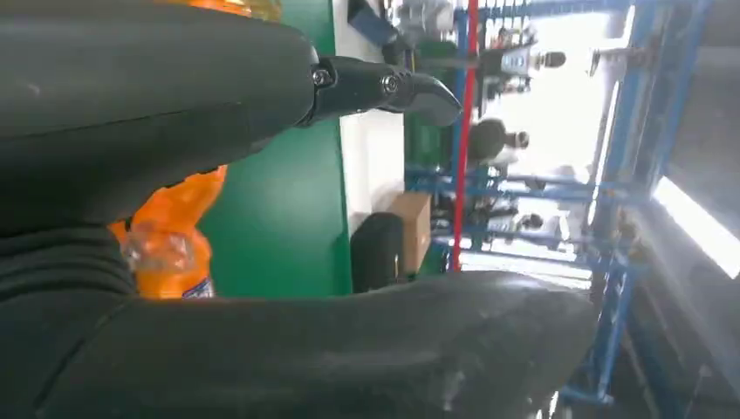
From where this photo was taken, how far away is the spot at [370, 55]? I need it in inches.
39.0 in.
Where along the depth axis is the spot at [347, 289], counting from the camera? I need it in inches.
40.5 in.
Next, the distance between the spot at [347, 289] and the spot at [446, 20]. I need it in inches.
34.3 in.
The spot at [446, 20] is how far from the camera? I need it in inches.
45.5 in.
